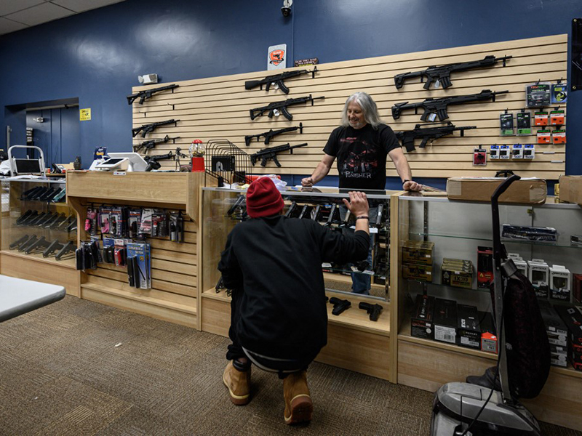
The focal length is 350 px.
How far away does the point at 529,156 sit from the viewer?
2927 millimetres

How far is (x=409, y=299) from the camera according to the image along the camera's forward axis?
225 cm

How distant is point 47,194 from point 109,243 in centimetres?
133

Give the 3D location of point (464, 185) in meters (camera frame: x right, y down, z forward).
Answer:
(0.88, -0.16, 1.76)

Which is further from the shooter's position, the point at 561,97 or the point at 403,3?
the point at 403,3

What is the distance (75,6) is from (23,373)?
5.65 meters

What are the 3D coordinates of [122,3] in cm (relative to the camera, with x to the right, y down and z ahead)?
(-253, -324, 540)

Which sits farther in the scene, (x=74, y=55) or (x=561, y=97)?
(x=74, y=55)

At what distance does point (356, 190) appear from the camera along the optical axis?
224 centimetres

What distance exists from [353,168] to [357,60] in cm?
153

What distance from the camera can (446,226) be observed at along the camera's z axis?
2.14 m

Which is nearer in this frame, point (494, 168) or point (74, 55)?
point (494, 168)

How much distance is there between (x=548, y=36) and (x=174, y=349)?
3.85 metres

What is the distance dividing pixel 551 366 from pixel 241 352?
161 cm

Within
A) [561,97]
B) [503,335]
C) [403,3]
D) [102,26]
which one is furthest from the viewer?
[102,26]

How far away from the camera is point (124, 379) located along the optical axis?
85.8 inches

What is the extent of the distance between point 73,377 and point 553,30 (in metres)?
4.40

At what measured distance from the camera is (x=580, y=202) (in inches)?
60.6

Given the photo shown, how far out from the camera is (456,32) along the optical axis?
3.24m

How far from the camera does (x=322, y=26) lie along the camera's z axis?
153 inches

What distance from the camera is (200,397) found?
2002 mm

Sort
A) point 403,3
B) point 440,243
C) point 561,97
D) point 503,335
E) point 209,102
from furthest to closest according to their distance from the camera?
point 209,102
point 403,3
point 561,97
point 440,243
point 503,335

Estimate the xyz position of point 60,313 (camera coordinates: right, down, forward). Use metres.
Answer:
(-2.02, 0.84, 3.18)
